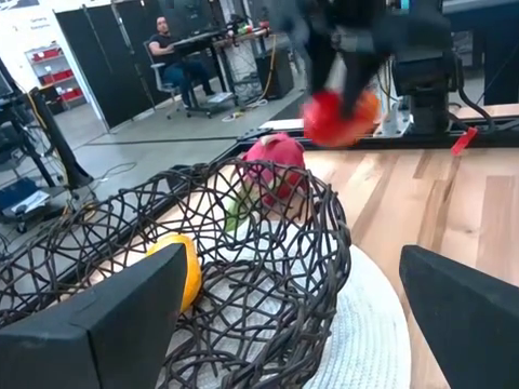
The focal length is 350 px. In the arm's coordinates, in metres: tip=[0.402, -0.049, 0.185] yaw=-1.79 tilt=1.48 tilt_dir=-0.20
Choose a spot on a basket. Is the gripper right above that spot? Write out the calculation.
Basket: at (284, 308)
Going straight down, the gripper lands: below the image
Offset right in the image: about -0.021 m
Offset up in the image: about 0.169 m
Image right, in the arm's axes = (cos(yaw), sin(yaw)) = (cos(-1.79), sin(-1.79)) = (-0.217, -0.976)
Image up, in the arm's axes = (-sin(yaw), cos(yaw)) = (0.976, -0.217)
Move = offset right * image right + offset up * image up = -0.021 * (-0.217, -0.976) + 0.169 * (0.976, -0.217) = (0.170, -0.016) m
New position = tip + move = (0.402, -0.049) + (0.170, -0.016) = (0.572, -0.065) m
Distance to move = sqrt(0.170^2 + (-0.016)^2) = 0.171 m
Lined up (within 0.02 m)? 0.171 >= 0.02, so no
